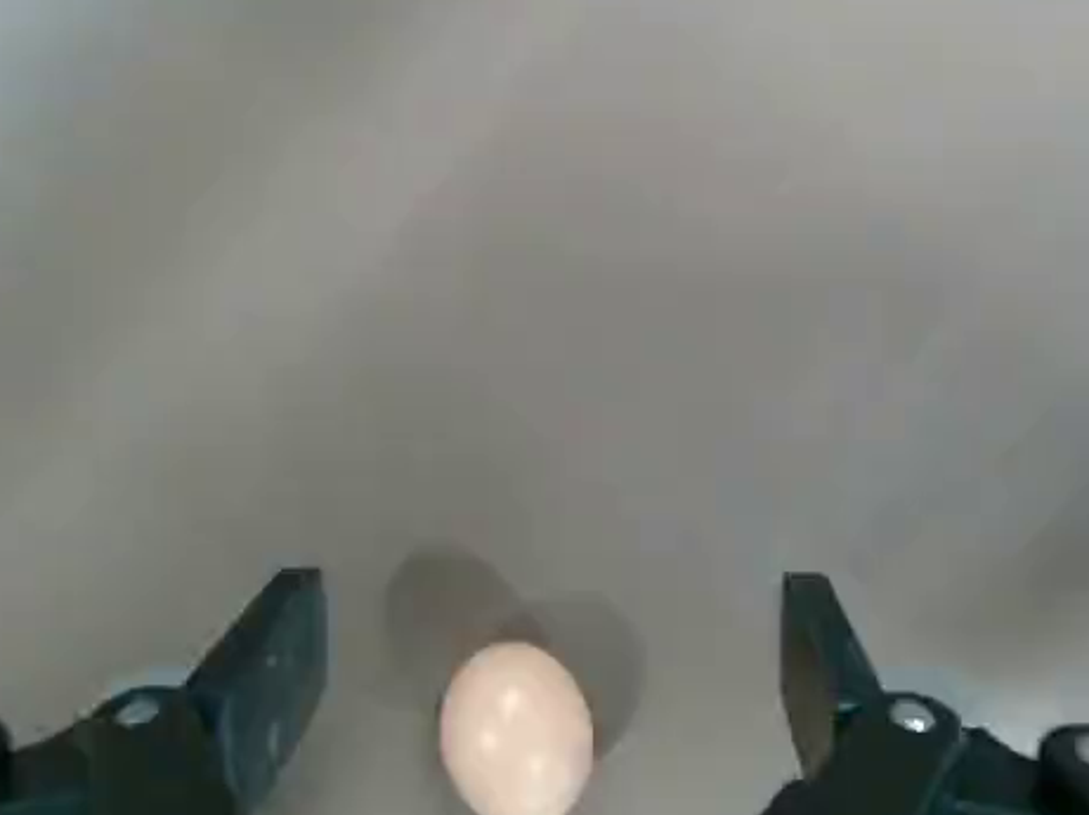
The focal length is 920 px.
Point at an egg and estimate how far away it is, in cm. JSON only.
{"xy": [516, 719], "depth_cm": 24.7}
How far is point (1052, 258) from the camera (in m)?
0.286
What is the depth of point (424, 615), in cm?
26.5
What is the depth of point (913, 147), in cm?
27.5
